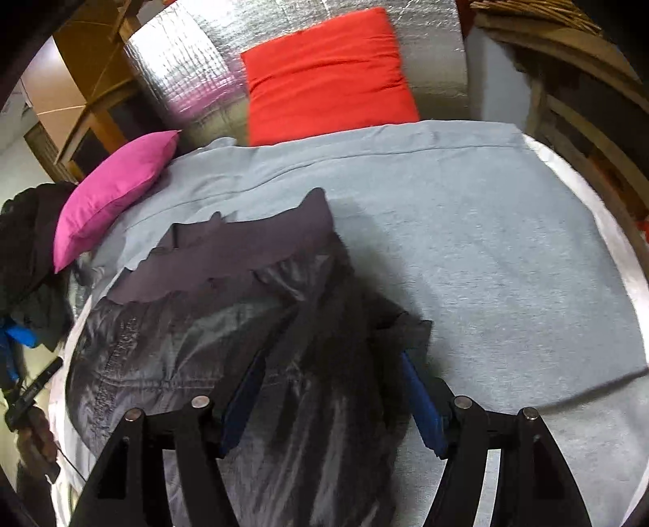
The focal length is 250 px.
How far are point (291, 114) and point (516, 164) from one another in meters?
0.452

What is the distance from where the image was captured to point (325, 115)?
0.434m

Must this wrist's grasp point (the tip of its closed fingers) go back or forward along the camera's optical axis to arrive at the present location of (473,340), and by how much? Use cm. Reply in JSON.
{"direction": "forward", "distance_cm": 3.3}

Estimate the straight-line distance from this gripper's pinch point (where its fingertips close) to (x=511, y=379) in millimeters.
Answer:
138

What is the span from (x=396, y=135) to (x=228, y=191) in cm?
30.4

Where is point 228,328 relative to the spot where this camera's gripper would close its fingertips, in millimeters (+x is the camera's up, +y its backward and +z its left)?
(6, -34, 71)

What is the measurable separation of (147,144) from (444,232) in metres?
0.637

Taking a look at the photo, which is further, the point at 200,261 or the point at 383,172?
the point at 383,172

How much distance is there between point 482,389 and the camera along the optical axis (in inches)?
5.59

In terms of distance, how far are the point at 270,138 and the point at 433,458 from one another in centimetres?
59.7

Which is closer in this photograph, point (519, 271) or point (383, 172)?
point (519, 271)

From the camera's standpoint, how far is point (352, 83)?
0.401 m

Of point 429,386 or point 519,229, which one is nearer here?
point 429,386

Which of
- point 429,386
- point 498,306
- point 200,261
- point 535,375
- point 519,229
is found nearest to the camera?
point 429,386

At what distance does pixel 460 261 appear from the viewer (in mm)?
198

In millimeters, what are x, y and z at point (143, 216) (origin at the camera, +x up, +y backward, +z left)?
(144, -407, 393)

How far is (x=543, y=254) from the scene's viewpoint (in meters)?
0.177

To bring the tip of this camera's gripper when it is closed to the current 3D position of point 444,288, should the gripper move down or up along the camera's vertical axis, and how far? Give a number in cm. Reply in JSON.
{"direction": "up", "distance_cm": 3.3}

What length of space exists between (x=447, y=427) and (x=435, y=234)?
19.5cm

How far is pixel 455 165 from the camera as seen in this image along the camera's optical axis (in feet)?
0.905

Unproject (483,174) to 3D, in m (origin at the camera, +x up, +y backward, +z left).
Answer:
(0.142, -0.253, -0.198)

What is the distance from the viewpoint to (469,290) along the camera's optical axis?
0.183m

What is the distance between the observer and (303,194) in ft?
1.031

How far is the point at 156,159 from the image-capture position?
0.381m

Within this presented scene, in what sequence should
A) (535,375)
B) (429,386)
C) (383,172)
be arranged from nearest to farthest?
(429,386) < (535,375) < (383,172)

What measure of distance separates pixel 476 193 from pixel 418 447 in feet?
0.858

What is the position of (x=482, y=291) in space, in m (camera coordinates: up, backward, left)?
(-0.006, -0.179, -0.127)
